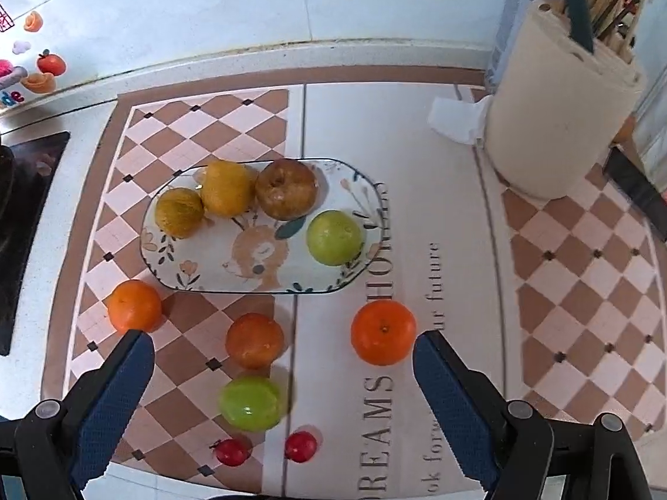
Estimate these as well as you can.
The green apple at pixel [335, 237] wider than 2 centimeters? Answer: Yes.
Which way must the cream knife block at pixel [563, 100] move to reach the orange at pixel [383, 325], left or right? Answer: Left.
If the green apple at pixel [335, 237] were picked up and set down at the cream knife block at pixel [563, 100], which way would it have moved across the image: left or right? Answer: Right.
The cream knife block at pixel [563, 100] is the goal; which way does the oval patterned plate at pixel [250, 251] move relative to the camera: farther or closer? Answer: Closer.
